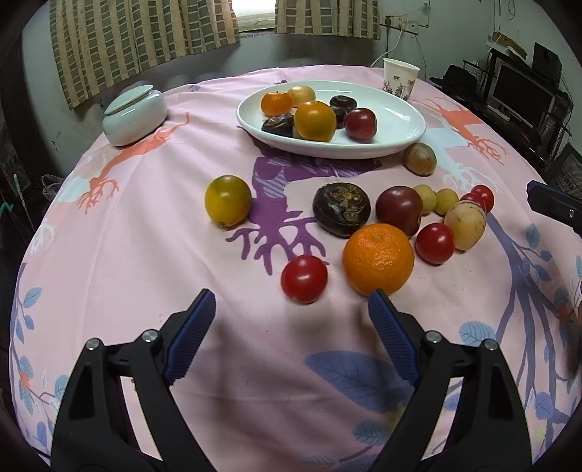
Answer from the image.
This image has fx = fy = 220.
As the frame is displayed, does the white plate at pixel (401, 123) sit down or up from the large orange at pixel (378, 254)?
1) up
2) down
1) up
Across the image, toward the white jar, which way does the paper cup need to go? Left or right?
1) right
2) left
2) left
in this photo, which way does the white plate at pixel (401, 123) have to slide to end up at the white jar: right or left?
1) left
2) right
1) left
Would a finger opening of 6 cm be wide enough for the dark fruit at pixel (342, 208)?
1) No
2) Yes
2) Yes
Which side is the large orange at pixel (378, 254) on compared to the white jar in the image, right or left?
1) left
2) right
2) right
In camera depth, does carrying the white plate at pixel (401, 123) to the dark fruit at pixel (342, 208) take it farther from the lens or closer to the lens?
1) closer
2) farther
1) closer
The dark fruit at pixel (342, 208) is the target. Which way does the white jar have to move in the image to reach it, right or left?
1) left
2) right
2) right
